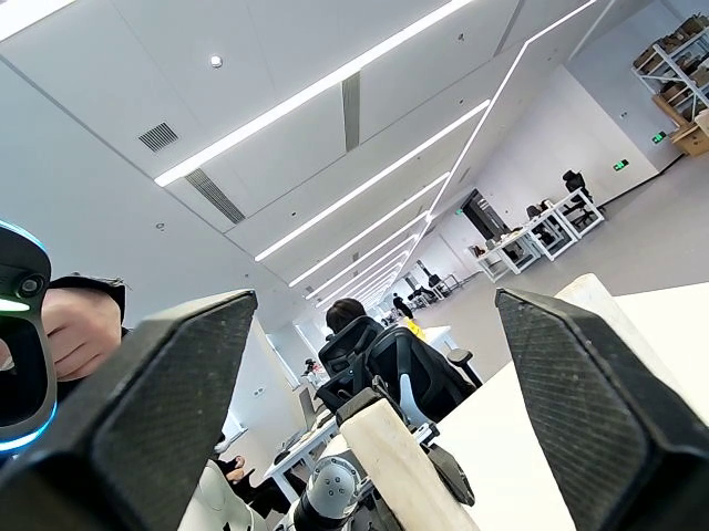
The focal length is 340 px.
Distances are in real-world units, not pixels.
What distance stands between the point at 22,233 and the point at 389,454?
0.829 feet

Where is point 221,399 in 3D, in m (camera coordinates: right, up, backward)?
(-0.036, -0.029, -0.082)

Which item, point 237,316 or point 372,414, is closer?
point 237,316

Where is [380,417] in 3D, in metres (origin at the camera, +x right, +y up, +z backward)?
(0.008, -0.097, -0.238)

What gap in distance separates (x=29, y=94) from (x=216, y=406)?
2.097 m

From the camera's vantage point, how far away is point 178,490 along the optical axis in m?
0.072

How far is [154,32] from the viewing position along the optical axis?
147.2 cm

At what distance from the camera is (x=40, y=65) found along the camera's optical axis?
1.326 meters

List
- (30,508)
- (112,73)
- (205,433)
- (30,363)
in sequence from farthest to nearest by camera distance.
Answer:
(112,73) > (30,363) > (205,433) > (30,508)

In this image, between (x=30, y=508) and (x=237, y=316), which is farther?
(x=237, y=316)

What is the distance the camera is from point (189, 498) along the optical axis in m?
0.077

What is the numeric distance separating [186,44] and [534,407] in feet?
6.780

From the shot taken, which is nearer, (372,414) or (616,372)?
(616,372)

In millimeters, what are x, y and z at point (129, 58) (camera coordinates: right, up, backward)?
(-1047, 972, -1457)

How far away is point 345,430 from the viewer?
0.241m

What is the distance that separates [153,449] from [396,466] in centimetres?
19.6

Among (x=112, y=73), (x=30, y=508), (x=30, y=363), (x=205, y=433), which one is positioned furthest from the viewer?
(x=112, y=73)

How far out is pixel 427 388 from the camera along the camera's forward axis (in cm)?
132.1

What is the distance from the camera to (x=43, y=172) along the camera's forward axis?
168.3 cm

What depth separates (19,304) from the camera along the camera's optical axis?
0.597 feet

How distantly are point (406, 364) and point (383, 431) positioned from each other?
109.8cm

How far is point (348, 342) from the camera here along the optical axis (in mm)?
1396

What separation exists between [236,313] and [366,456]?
0.607 ft
